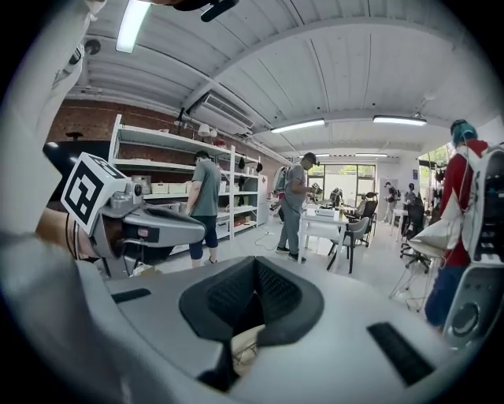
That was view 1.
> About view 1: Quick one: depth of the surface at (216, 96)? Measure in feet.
5.6
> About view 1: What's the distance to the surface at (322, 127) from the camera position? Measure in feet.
9.1
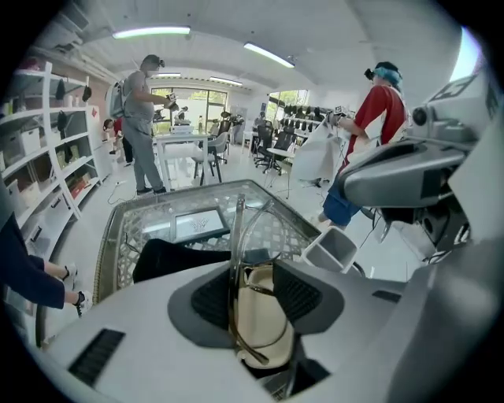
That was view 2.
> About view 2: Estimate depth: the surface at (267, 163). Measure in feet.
9.4
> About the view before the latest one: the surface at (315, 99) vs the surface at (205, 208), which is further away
surface at (315, 99)
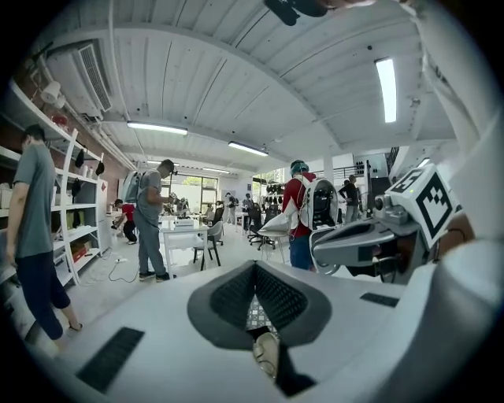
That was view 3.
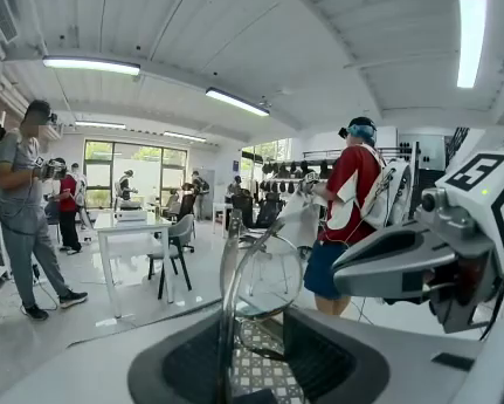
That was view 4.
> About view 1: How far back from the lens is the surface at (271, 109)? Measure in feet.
7.6
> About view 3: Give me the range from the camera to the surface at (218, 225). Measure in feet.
6.5
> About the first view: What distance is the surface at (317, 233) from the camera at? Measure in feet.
4.9
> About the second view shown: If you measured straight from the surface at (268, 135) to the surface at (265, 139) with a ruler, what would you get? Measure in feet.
0.4
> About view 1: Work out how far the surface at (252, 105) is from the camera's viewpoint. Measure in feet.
7.1
